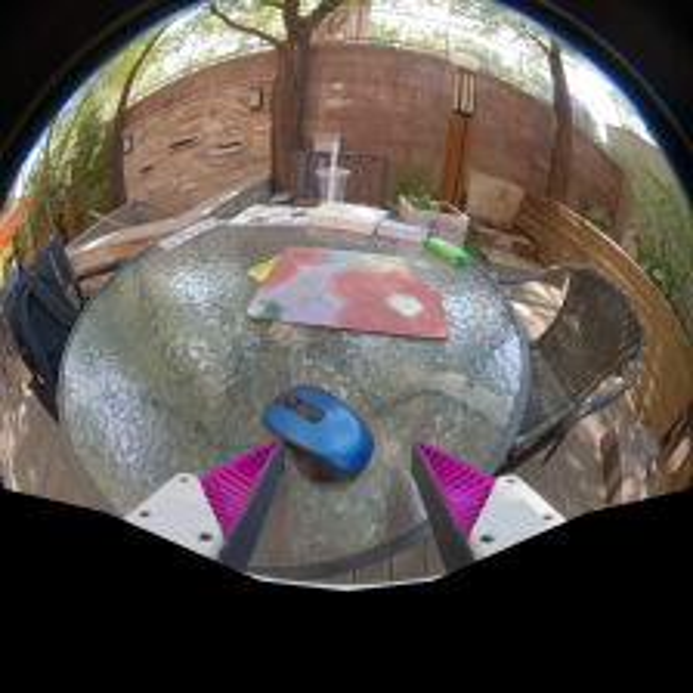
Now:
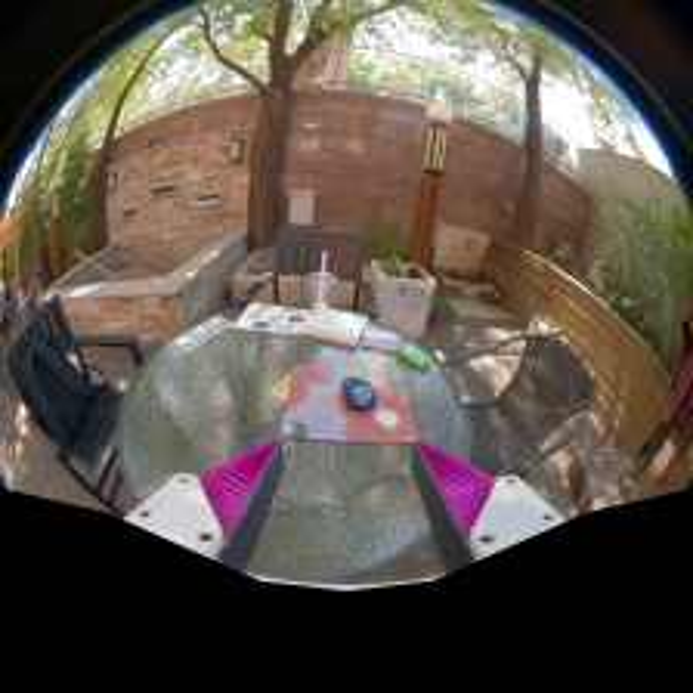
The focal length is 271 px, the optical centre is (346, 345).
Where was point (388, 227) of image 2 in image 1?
[418, 171]
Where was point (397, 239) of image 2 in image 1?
[428, 182]
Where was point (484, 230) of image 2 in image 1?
[518, 183]
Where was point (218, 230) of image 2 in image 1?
[239, 176]
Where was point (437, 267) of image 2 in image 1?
[470, 214]
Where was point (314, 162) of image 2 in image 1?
[338, 108]
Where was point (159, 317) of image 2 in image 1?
hidden
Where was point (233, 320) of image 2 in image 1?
[228, 219]
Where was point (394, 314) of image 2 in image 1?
hidden
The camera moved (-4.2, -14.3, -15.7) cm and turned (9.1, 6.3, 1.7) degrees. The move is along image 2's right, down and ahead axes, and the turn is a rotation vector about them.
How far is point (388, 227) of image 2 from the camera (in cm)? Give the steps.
Match in image 1: (418, 171)
Lens distortion: too large to triangulate
Depth by eye ≈ 320.1 cm
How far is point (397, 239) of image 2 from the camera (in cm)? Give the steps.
Match in image 1: (428, 182)
Lens distortion: too large to triangulate
Depth by eye ≈ 326.8 cm
